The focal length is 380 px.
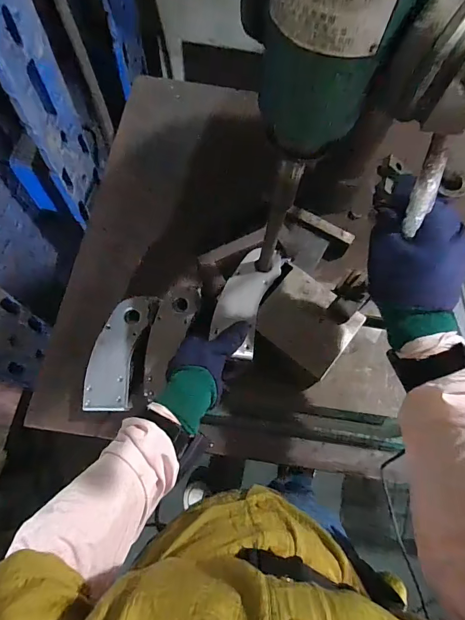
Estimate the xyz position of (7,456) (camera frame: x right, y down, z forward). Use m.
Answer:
(-0.691, 0.455, 1.142)

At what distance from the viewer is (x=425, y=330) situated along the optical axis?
359 millimetres

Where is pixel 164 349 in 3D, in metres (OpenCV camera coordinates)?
(-0.105, 0.065, 0.583)

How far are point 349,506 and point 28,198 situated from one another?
4.187 ft

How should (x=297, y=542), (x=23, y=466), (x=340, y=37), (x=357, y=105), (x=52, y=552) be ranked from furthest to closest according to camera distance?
(x=23, y=466) > (x=297, y=542) > (x=52, y=552) > (x=357, y=105) > (x=340, y=37)

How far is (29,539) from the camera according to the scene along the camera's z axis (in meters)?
0.315

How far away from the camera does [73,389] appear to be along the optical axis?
0.623m

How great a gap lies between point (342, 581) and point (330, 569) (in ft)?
0.055

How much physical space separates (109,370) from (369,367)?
0.397m

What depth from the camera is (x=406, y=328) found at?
363mm

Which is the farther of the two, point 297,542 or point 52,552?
point 297,542

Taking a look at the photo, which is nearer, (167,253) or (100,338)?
(100,338)

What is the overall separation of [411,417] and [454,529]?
96 mm

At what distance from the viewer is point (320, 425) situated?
1.927ft

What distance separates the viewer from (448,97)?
0.784 feet

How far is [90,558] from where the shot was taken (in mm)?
325

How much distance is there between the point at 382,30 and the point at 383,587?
516 mm

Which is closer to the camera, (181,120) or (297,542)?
(297,542)

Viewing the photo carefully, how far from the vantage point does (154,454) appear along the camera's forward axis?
38.9cm

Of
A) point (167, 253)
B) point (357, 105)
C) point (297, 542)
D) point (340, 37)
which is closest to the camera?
point (340, 37)

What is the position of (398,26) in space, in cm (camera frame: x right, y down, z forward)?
(10.1, -17.1, 23.3)

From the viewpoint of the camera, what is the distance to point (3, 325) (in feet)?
2.495

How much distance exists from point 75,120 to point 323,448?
84.0 cm
